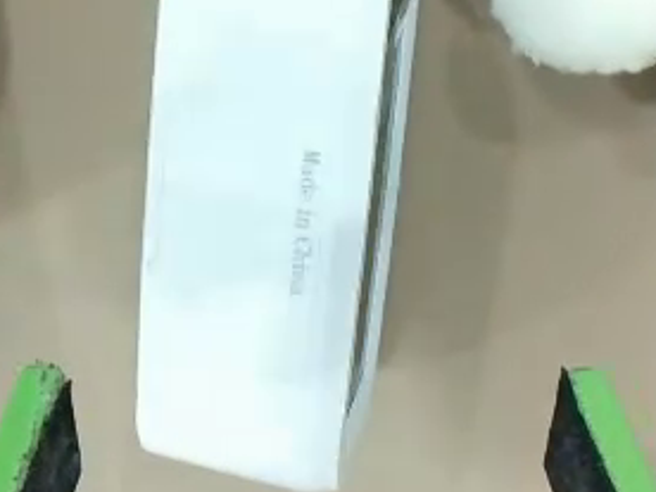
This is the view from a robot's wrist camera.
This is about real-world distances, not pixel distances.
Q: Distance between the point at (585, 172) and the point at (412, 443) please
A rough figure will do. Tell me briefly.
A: Around 94 mm.
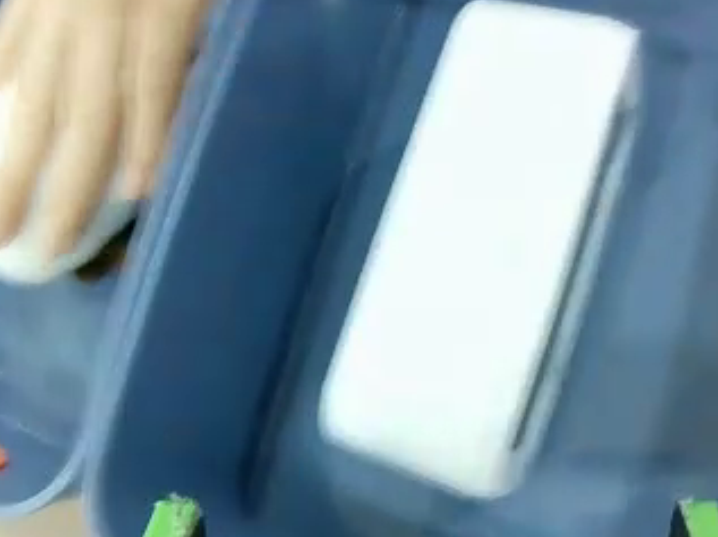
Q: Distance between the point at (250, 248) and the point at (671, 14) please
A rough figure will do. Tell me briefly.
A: Around 171 mm.
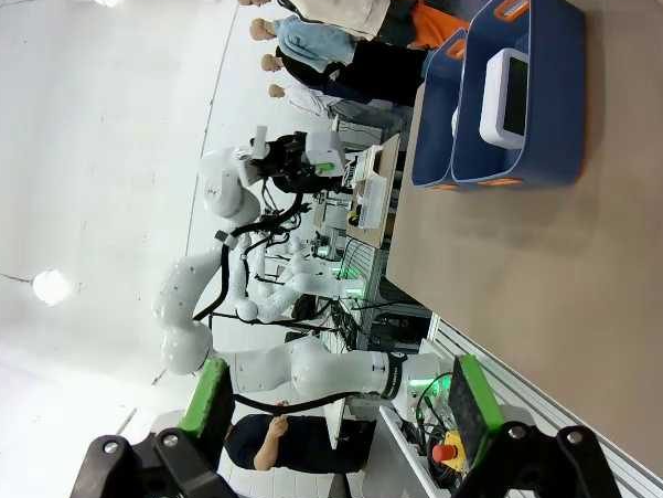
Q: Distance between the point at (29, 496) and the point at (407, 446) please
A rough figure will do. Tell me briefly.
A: Around 2466 mm.
